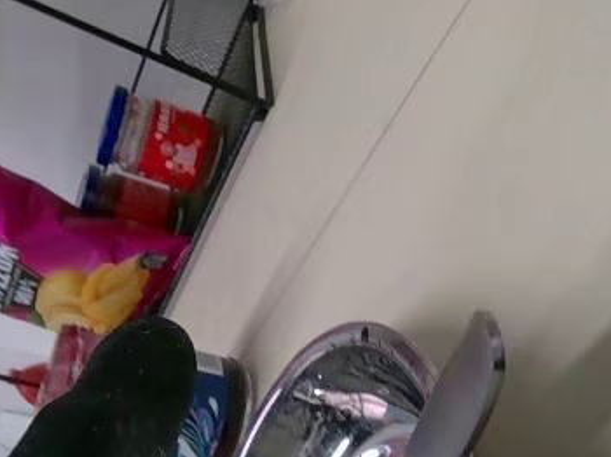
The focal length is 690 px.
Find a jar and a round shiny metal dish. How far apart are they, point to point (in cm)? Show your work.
Jar: pixel (154, 140), depth: about 48.6 cm
Round shiny metal dish: pixel (339, 410), depth: about 19.0 cm
Difference in the image plane: about 20.4 cm
Depth difference = 48.6 - 19.0 = 29.6 cm
Total distance = sqrt(difference in the image plane^2 + depth difference^2) = sqrt(20.4^2 + 29.6^2) = 35.9 cm
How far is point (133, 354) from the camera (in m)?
0.087
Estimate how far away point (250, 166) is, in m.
0.422
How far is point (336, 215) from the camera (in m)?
0.271
